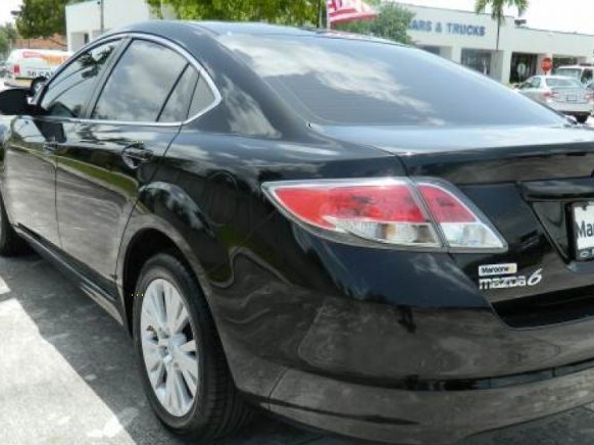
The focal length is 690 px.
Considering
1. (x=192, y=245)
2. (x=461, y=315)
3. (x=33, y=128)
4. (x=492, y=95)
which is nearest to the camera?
(x=461, y=315)

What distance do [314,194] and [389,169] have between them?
0.22 meters

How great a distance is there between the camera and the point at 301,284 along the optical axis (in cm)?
193

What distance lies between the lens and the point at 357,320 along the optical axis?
1.85m

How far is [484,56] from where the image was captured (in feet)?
169

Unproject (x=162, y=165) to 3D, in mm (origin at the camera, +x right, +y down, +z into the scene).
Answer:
(-499, -210, 2597)

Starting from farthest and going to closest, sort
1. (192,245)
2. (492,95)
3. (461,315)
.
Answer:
(492,95) → (192,245) → (461,315)

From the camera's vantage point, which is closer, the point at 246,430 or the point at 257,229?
the point at 257,229

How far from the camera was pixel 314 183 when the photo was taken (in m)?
1.95

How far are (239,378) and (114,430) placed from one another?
819mm

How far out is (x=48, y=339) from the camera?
3655 millimetres

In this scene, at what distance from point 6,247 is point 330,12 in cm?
1372

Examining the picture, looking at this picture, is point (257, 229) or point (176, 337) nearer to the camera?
point (257, 229)

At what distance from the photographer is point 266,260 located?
80.1 inches

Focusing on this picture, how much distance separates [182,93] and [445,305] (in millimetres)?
1471

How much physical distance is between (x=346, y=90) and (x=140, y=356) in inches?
53.5

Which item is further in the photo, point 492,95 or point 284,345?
point 492,95

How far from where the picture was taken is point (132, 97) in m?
3.13

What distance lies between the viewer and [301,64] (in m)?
2.65

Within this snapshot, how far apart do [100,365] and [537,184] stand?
228cm

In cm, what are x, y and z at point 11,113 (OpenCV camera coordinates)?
(-171, -65, 424)

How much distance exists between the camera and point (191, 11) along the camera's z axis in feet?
78.1

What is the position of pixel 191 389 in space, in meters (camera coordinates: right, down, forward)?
(-0.38, 0.61, 2.50)
